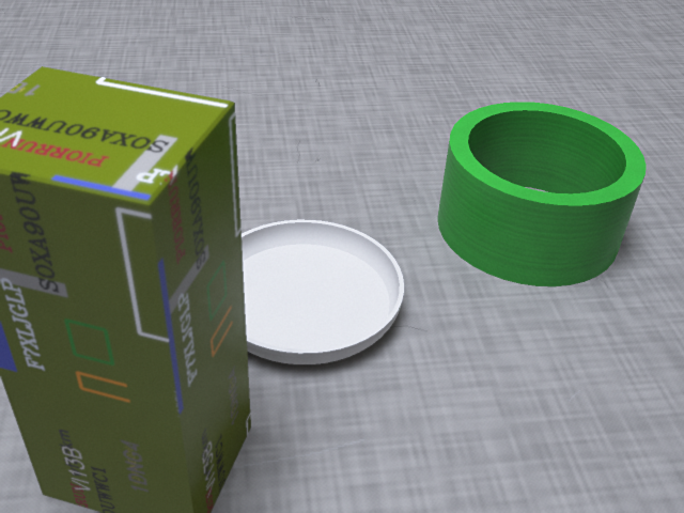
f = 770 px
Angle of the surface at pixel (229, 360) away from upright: 0°
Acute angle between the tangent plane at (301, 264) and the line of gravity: 90°
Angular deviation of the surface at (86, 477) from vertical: 0°
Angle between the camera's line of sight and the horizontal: 40°
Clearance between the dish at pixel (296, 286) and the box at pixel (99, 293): 2.9 cm
